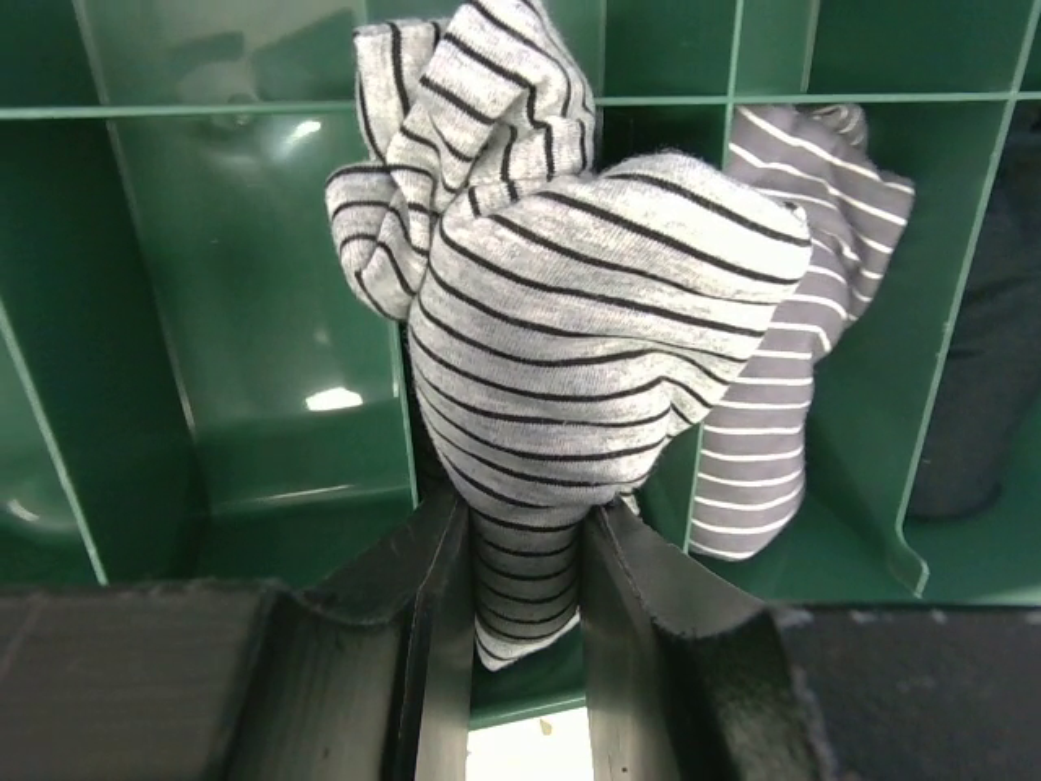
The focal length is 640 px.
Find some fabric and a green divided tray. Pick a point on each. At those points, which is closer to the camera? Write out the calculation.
Fabric: pixel (583, 309), depth ≈ 9.6 cm
Green divided tray: pixel (204, 418), depth ≈ 17.5 cm
Compare the depths: 9.6 < 17.5
Closer to the camera: fabric
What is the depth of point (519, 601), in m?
0.117
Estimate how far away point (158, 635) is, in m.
0.032
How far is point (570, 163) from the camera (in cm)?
9.5
